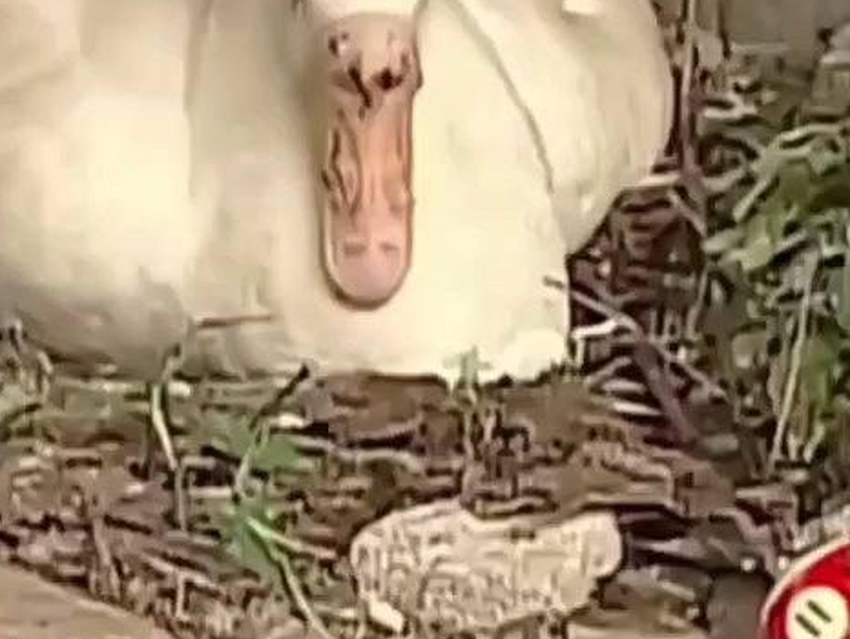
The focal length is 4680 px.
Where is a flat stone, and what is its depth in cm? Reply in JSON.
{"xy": [482, 566], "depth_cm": 143.9}
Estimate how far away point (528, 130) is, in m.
1.481
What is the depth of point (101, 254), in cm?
144.6
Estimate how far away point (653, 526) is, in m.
1.458
